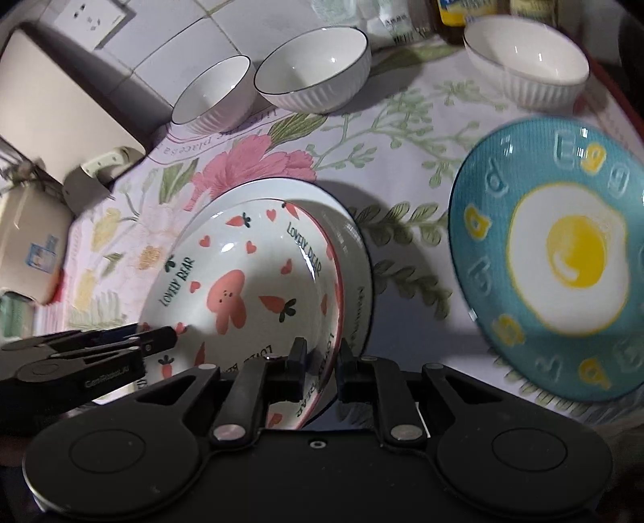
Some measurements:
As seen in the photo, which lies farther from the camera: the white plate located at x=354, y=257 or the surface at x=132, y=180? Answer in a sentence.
The surface at x=132, y=180 is farther.
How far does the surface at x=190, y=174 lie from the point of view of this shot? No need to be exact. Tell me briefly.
Maybe 33 cm.
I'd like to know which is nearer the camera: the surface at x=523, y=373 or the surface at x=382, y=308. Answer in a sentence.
The closer one is the surface at x=523, y=373.
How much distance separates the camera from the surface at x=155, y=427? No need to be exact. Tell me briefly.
5 cm, roughly.
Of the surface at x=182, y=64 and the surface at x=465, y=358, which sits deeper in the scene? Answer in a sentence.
That's the surface at x=182, y=64.
